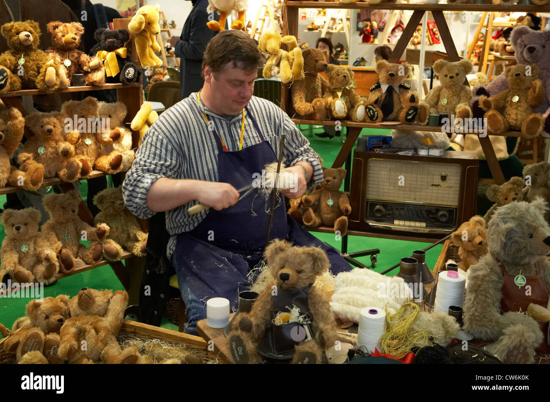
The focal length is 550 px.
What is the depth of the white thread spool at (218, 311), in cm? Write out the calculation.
Edge pixels: (217, 297), (217, 328)
Real size: about 9.1 cm
Size in the image = 328 - 297 = 31 px
Distance = focal length * real size / size in the image = 550 * 9.1 / 31 = 161.5 cm
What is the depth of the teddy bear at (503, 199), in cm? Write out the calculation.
Edge pixels: (521, 177), (486, 225)
Real size: about 33.3 cm
Size in the image = sqrt((521 - 486)^2 + (225 - 177)^2) = 59 px
Distance = focal length * real size / size in the image = 550 * 33.3 / 59 = 310.4 cm
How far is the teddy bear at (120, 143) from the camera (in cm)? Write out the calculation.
Edge pixels: (114, 102), (122, 171)
Real size: about 37.0 cm
Size in the image = sqrt((122 - 114)^2 + (171 - 102)^2) = 69 px
Distance = focal length * real size / size in the image = 550 * 37.0 / 69 = 294.9 cm
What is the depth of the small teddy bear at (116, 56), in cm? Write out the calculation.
Edge pixels: (116, 29), (116, 82)
Real size: about 27.5 cm
Size in the image = 82 - 29 = 53 px
Distance = focal length * real size / size in the image = 550 * 27.5 / 53 = 285.4 cm
